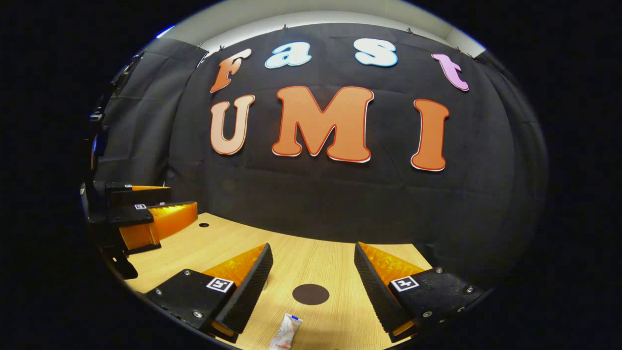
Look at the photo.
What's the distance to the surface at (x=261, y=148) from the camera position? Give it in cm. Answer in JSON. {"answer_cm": 55.0}
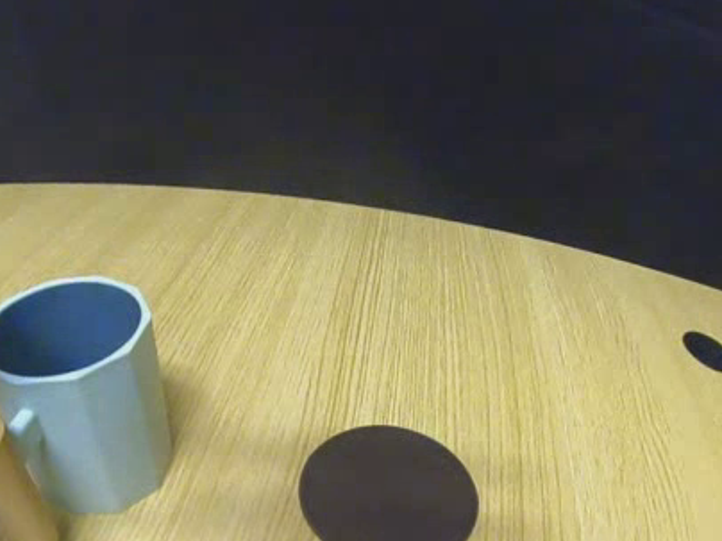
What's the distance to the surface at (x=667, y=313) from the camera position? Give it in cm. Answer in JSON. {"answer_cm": 45.7}
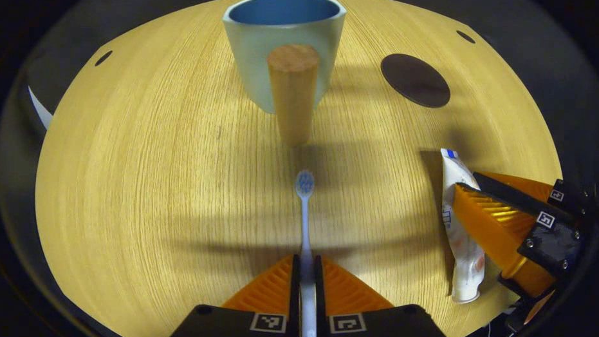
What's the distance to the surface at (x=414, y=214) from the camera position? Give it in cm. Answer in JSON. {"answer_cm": 16.5}
